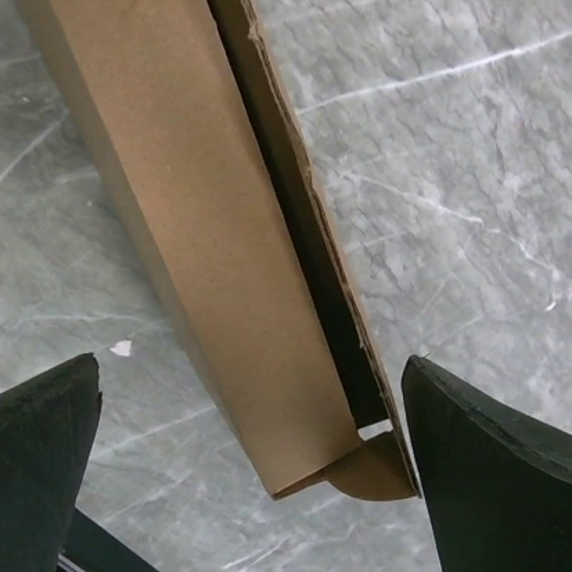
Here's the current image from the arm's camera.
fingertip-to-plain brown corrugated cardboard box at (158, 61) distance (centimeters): 8.1
